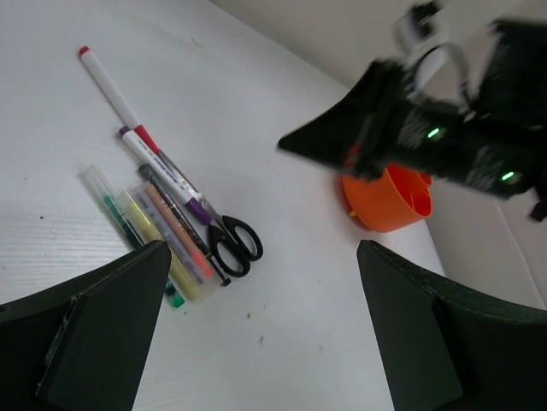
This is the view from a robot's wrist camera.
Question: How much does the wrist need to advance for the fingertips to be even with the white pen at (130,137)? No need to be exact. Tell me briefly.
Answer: About 17 centimetres, forward only.

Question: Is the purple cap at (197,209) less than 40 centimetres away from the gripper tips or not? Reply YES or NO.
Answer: YES

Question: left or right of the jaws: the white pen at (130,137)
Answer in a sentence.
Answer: Pretty sure it's left.

